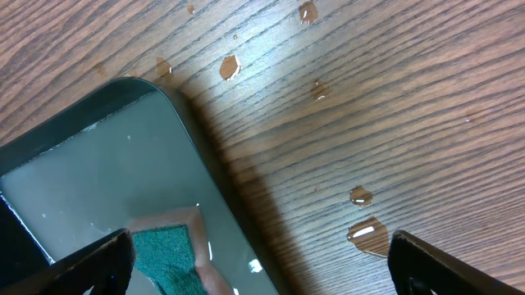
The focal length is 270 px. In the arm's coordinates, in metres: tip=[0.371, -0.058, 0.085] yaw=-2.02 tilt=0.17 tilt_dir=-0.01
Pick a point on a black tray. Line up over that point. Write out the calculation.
Black tray: at (98, 164)
Going straight down, the gripper lands at: (270, 161)
Gap right in the image ≈ -0.126 m
Gap up in the image ≈ -0.006 m
Image right, in the arm's axes = (cos(yaw), sin(yaw)) = (cos(-2.02), sin(-2.02)) = (-0.434, -0.901)
Image up, in the arm's axes = (-sin(yaw), cos(yaw)) = (0.901, -0.434)
Move = gap right × image right + gap up × image up = -0.126 × (-0.434, -0.901) + (-0.006) × (0.901, -0.434) = (0.049, 0.116) m
New position = tip + move = (0.371, -0.058) + (0.049, 0.116) = (0.420, 0.058) m
Distance to move = √(0.049² + 0.116²) = 0.126 m
Already lined up (within 0.02 m)? 0.126 ≥ 0.02, so no
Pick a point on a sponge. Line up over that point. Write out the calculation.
Sponge: at (164, 254)
Going straight down, the gripper lands at: (270, 161)
Gap right in the image ≈ -0.073 m
Gap up in the image ≈ -0.065 m
Image right, in the arm's axes = (cos(yaw), sin(yaw)) = (cos(-2.02), sin(-2.02)) = (-0.434, -0.901)
Image up, in the arm's axes = (-sin(yaw), cos(yaw)) = (0.901, -0.434)
Move = gap right × image right + gap up × image up = -0.073 × (-0.434, -0.901) + (-0.065) × (0.901, -0.434) = (-0.027, 0.094) m
New position = tip + move = (0.371, -0.058) + (-0.027, 0.094) = (0.344, 0.036) m
Distance to move = √((-0.027)² + 0.094²) = 0.098 m
Already lined up (within 0.02 m)? 0.098 ≥ 0.02, so no
